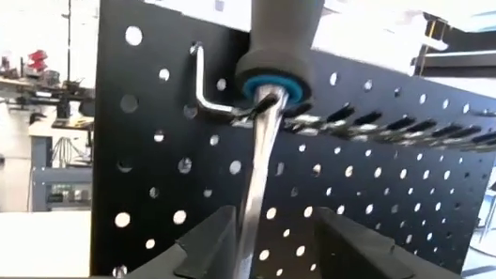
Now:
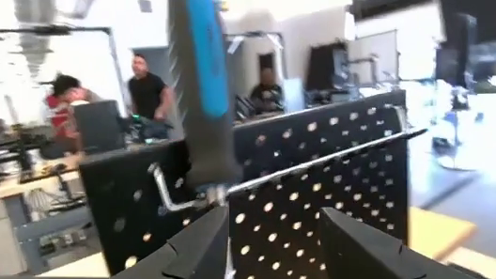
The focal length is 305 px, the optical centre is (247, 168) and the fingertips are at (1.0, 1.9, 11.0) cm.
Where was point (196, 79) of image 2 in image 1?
out of view
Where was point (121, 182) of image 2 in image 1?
[150, 43]
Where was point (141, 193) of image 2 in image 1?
[170, 75]
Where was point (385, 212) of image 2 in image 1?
[441, 241]
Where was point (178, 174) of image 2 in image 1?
[226, 71]
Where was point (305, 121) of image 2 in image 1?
[392, 83]
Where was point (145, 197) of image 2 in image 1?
[172, 89]
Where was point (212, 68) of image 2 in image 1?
out of view
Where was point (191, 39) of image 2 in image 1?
out of view
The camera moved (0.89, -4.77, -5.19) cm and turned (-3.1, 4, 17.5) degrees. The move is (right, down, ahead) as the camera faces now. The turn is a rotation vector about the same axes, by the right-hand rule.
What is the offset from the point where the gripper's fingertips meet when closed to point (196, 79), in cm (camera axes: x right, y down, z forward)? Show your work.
Match in image 1: out of view, so can't triangulate
Estimated depth ~ 17.2 cm
Right of the camera = (x - centre x) * depth / focal length = (196 - 247) * 17.2 / 305 = -2.9 cm
Down from the camera = (y - centre y) * depth / focal length = (79 - 168) * 17.2 / 305 = -5.0 cm
Offset = (right, down, depth) - fingertips = (-2.9, -5.0, 17.2) - (1.0, 1.9, 11.0) = (-3.9, -6.9, 6.2) cm
Would the fingertips close on that exact spot? no
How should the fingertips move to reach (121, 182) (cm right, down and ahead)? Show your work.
Match in image 1: (150, 43)
Lens distortion: small
Without the rotation = (150, 43) rotated by (3.1, -4, -17.5) degrees = (86, 60)
Disparity in y = 60 - 182 = -122 px
Pixels from centre = 60 - 168 = -108 px
Depth = (focal length * move down - pixels from centre * move ahead) / disparity = (305 * (-4.77) - (-108) * (-5.19)) / (-122) = (-1454.85 - 560.52) / (-122) = -2015.37 / (-122) = 16.5 cm
Right of the camera = (x - centre x) * depth / focal length = (121 - 247) * 16.5 / 305 = -6.8 cm
Down from the camera = (y - centre y) * depth / focal length = (182 - 168) * 16.5 / 305 = 0.8 cm
Offset = (right, down, depth) - fingertips = (-6.8, 0.8, 16.5) - (1.0, 1.9, 11.0) = (-7.8, -1.1, 5.5) cm
Would the fingertips close on that exact spot? no
